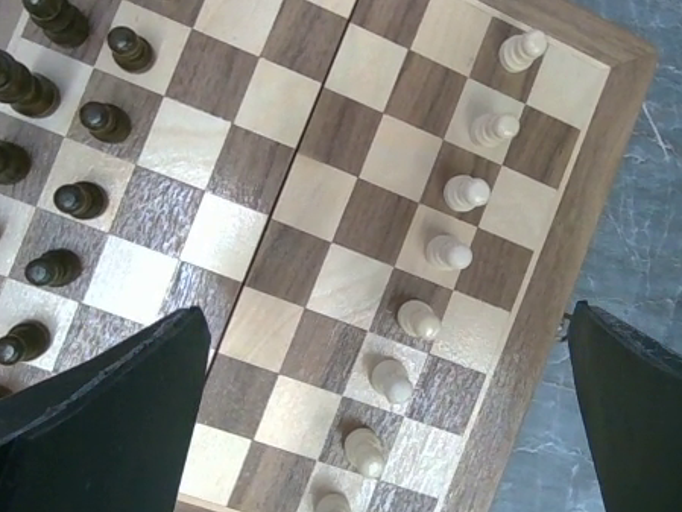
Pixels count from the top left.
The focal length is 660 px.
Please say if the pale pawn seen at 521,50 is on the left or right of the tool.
right
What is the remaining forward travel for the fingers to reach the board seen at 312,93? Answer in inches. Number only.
6
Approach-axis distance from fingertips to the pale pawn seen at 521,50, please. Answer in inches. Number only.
6
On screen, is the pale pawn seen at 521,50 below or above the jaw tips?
above
